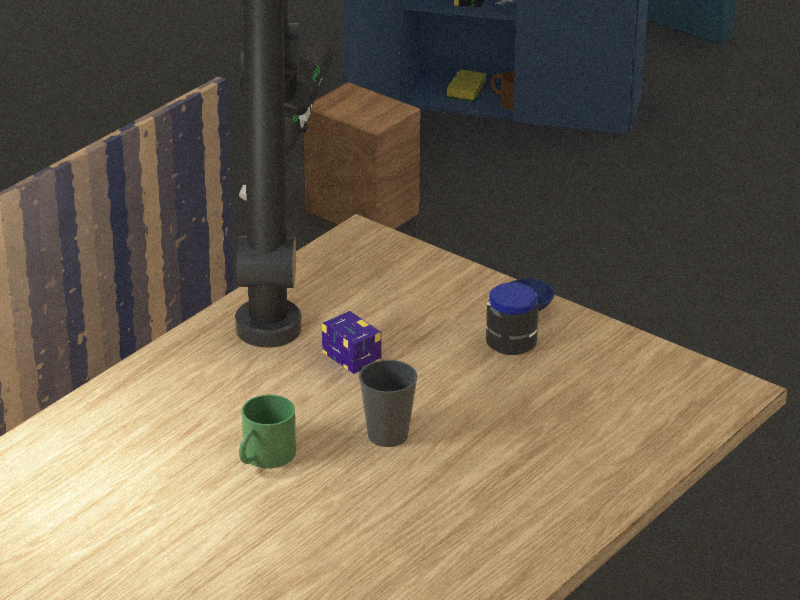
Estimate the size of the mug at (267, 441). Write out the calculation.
True span ≈ 11.3 cm
Endpoints: (267, 395), (267, 467)
Span in the image = 467 - 395 = 72 px
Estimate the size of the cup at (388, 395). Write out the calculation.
True span ≈ 13.3 cm
Endpoints: (388, 360), (388, 446)
Span in the image = 446 - 360 = 86 px
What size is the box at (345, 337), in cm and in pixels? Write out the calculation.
True span ≈ 10.9 cm
Endpoints: (323, 322), (378, 360)
Span in the image = √((378 - 323)² + (360 - 322)²) = 67 px
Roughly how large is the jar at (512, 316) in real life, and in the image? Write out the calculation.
True span ≈ 11.6 cm
Endpoints: (512, 283), (512, 354)
Span in the image = 354 - 283 = 71 px
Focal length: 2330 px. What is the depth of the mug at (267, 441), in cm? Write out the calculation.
Depth = focal length · true span / span in the image = 2330 · 11.3 / 72 = 365.7 cm
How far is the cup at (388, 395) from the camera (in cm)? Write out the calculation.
Depth = focal length · true span / span in the image = 2330 · 13.3 / 86 = 360.3 cm
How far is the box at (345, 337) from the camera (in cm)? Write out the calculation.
Depth = focal length · true span / span in the image = 2330 · 10.9 / 67 = 379.1 cm
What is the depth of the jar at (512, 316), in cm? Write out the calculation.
Depth = focal length · true span / span in the image = 2330 · 11.6 / 71 = 380.7 cm
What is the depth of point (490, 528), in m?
3.43
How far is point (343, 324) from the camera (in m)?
3.79
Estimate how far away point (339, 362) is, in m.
3.79
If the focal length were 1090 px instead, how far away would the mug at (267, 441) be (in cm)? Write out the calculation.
Depth = focal length · true span / span in the image = 1090 · 11.3 / 72 = 171.1 cm
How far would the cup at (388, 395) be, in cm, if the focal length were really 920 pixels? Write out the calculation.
Depth = focal length · true span / span in the image = 920 · 13.3 / 86 = 142.3 cm
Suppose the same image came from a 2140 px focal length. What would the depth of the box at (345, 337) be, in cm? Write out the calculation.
Depth = focal length · true span / span in the image = 2140 · 10.9 / 67 = 348.1 cm
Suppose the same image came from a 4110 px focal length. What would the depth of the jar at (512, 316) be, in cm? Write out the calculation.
Depth = focal length · true span / span in the image = 4110 · 11.6 / 71 = 671.5 cm
